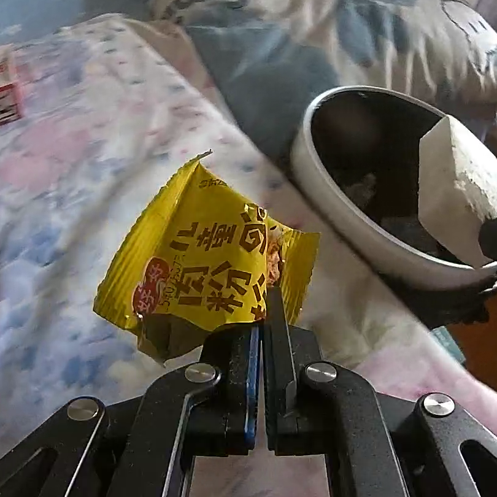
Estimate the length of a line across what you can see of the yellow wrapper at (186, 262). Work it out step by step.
Actual span ≈ 4.3 cm
Edge pixels: (133, 225), (264, 316)
Apparent span = sqrt((264 - 133)^2 + (316 - 225)^2) = 160 px
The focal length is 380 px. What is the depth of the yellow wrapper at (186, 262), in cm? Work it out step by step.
Distance from the camera = focal length * actual span / apparent span = 380 * 4.3 / 160 = 10.2 cm
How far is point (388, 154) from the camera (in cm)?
36.6
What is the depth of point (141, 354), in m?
0.160
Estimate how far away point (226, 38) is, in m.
0.361
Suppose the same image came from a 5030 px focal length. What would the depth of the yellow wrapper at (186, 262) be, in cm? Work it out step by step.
Distance from the camera = focal length * actual span / apparent span = 5030 * 4.3 / 160 = 135.2 cm
